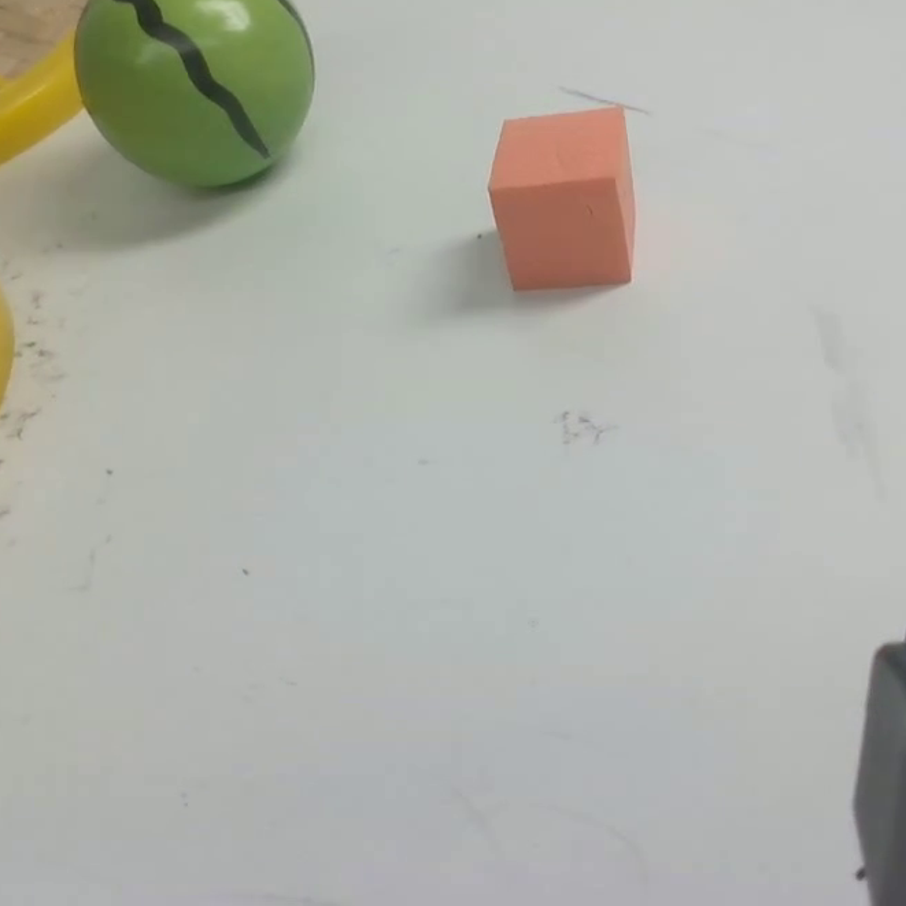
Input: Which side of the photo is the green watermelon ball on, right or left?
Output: left
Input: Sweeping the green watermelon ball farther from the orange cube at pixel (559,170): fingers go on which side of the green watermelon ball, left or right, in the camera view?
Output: right
